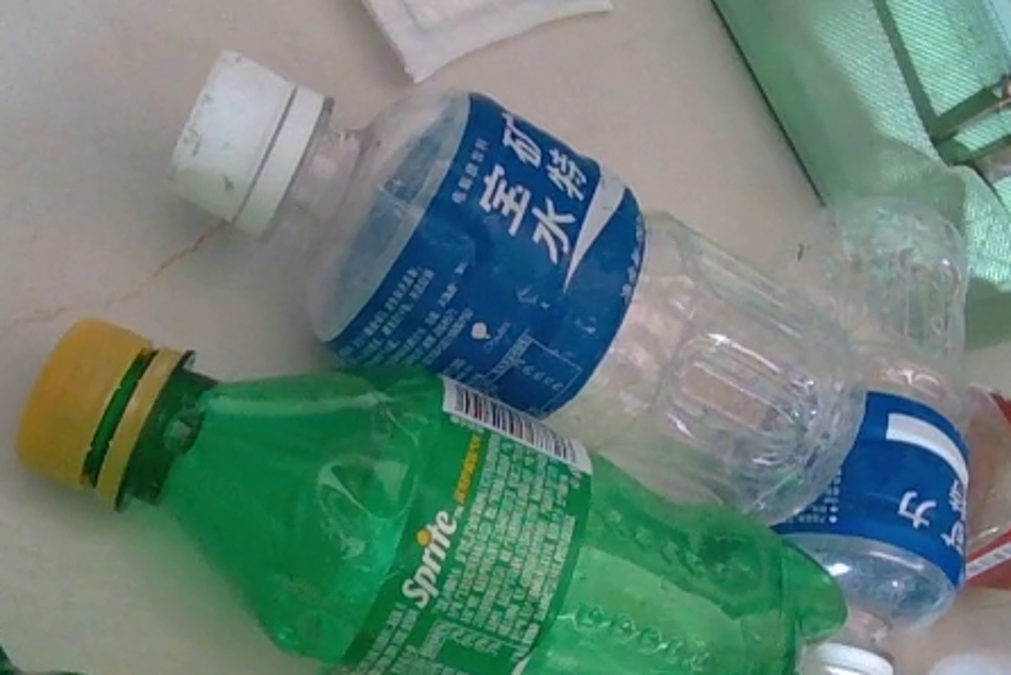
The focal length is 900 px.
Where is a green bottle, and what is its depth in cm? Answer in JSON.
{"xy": [419, 539], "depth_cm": 14.9}
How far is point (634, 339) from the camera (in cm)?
18.5
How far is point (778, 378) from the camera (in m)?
0.201
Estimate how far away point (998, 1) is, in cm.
27.5
